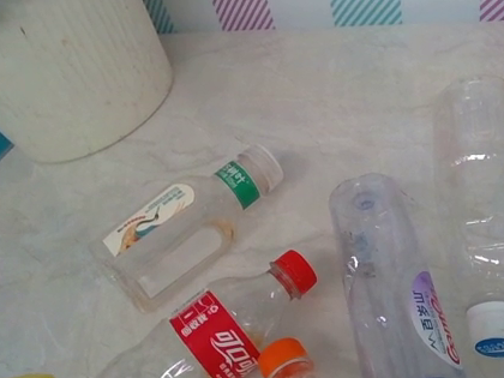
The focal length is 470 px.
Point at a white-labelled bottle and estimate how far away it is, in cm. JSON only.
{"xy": [412, 375], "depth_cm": 24.0}
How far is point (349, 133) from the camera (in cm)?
44.8
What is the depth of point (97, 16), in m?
0.47
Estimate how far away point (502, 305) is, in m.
0.26
